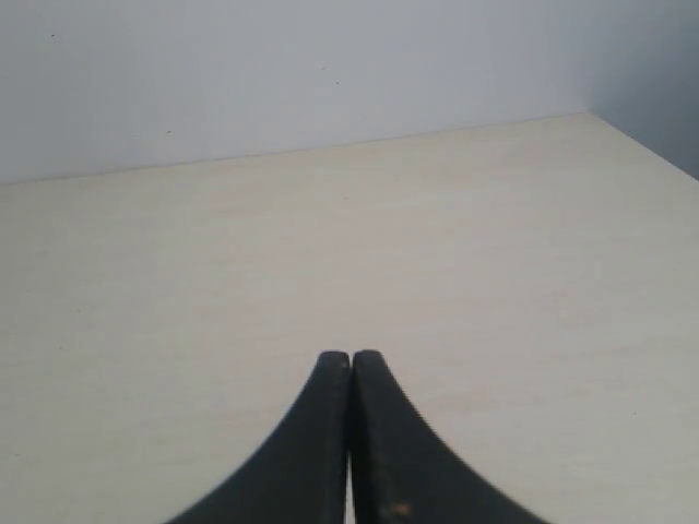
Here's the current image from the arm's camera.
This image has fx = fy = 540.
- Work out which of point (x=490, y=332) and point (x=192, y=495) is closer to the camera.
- Point (x=192, y=495).
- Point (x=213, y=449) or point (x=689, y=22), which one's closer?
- Point (x=213, y=449).
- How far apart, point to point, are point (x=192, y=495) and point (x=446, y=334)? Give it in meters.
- 0.198m.
